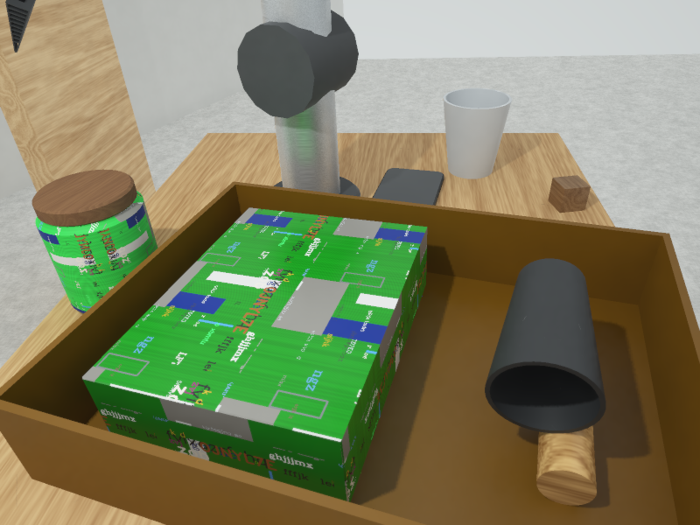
Query: Does the camera see the block at (569, 193) from a shorter distance than the jar at (93, 232)? Write 1 for yes and 0 for no.
Result: 0
Query: Estimate the true distance between the cup at (474, 129) and the block at (569, 193). In cm, please.
Result: 13.6
Query: Guess how far the cup at (474, 129) is from the lens. In cm, please.
Result: 63.8
Query: Figure out the depth difference between pixel (53, 191) and the closer pixel (694, 509)
In cm, please.
Result: 16.6
